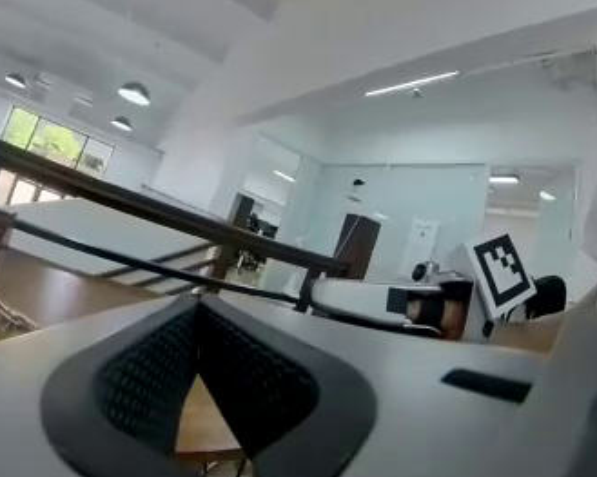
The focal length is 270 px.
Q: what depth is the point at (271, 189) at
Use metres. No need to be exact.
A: I'd estimate 4.61 metres.
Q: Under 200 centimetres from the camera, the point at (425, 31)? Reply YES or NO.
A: YES
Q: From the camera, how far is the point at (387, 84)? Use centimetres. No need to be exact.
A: Depth: 169 centimetres.
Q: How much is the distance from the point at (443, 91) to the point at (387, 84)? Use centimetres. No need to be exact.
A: The distance is about 195 centimetres.
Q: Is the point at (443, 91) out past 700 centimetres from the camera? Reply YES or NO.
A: NO
